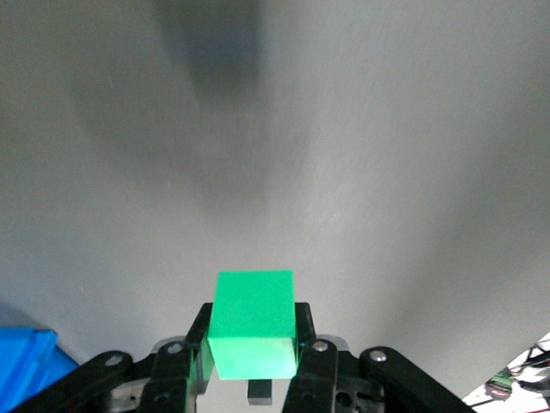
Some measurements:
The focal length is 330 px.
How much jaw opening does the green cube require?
approximately 0.034 meters
